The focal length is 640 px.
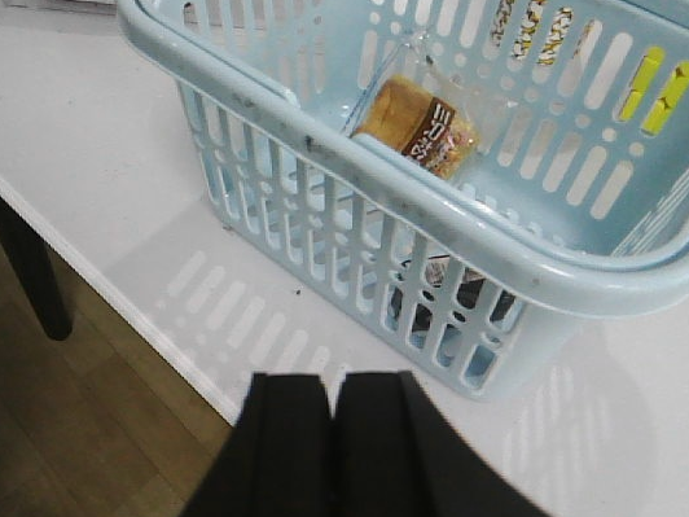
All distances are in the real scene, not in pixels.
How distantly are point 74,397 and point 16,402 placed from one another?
0.349 ft

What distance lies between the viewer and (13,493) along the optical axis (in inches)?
43.27

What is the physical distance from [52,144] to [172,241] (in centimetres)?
14.5

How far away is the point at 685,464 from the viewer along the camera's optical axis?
392 millimetres

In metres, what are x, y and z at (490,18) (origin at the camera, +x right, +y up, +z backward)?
(0.095, 0.157, -0.422)

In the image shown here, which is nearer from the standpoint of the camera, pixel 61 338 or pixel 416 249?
pixel 416 249

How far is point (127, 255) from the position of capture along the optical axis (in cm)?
44.9

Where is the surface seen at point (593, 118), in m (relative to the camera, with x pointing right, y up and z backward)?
(0.159, 0.090, -0.416)

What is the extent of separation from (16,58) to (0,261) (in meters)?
0.941

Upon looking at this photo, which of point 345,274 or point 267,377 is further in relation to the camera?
point 345,274

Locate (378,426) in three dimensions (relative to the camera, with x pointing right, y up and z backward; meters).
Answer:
(0.005, -0.026, -0.098)

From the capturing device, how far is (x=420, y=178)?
25.5 cm

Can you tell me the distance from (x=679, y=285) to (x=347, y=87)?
0.350 meters

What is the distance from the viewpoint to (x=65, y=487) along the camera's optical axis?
1.109 m

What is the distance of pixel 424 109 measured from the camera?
43.8cm

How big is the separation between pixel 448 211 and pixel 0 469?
1.154m

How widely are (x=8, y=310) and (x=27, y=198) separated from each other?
0.958 metres

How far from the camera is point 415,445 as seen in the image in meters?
0.090

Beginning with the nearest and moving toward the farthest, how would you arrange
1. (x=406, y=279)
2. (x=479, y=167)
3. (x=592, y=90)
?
(x=406, y=279) < (x=592, y=90) < (x=479, y=167)

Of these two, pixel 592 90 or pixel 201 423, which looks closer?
pixel 592 90

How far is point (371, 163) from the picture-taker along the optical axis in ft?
0.848

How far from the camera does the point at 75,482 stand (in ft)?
3.656

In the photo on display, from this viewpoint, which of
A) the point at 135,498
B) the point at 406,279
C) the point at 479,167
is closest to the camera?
the point at 406,279
